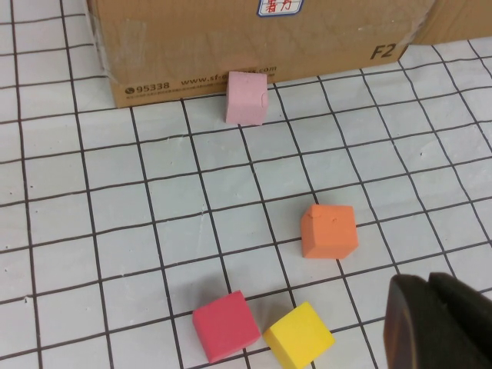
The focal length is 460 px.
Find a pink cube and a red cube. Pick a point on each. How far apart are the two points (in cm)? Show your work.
Pink cube: at (247, 96), depth ≈ 42.2 cm
Red cube: at (226, 324), depth ≈ 33.1 cm
Offset in the image plane ≈ 18.2 cm
Depth offset = 42.2 - 33.1 = 9.1 cm
Total distance = sqrt(offset in the image plane^2 + depth offset^2) = sqrt(18.2^2 + 9.1^2) = 20.3 cm
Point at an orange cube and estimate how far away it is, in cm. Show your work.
Pixel: (330, 231)
Edges: (300, 231), (357, 231)
Size in the image = 357 - 300 = 57 px
True size ≈ 4.8 cm
Distance from the camera = focal length * true size / size in the image = 460 * 4.8 / 57 = 38.7 cm
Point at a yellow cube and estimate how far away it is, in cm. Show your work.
Pixel: (299, 336)
Edges: (275, 355), (322, 321)
Size in the image = sqrt((322 - 275)^2 + (355 - 321)^2) = 58 px
True size ≈ 4.4 cm
Distance from the camera = focal length * true size / size in the image = 460 * 4.4 / 58 = 34.9 cm
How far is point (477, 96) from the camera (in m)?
0.50
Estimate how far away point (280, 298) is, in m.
0.38
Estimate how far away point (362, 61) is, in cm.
48.3
